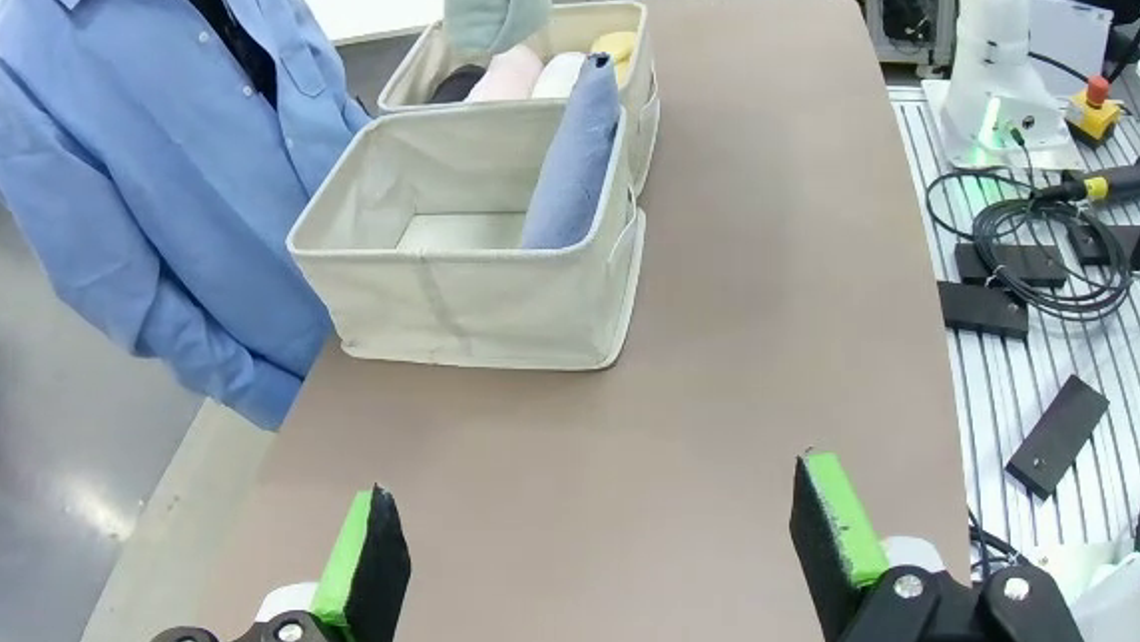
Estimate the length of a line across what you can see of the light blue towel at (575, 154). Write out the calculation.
Real size ≈ 5.4 cm
Endpoints: (551, 146), (607, 165)
Apparent size = √((607 − 551)² + (165 − 146)²) = 59 px
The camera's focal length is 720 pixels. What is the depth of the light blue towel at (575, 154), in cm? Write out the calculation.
Depth = focal length × real size / apparent size = 720 × 5.4 / 59 = 65.9 cm
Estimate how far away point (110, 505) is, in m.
1.799
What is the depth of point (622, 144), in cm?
62.8
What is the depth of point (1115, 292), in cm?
65.6
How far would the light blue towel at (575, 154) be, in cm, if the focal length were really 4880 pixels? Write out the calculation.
Depth = focal length × real size / apparent size = 4880 × 5.4 / 59 = 446.6 cm
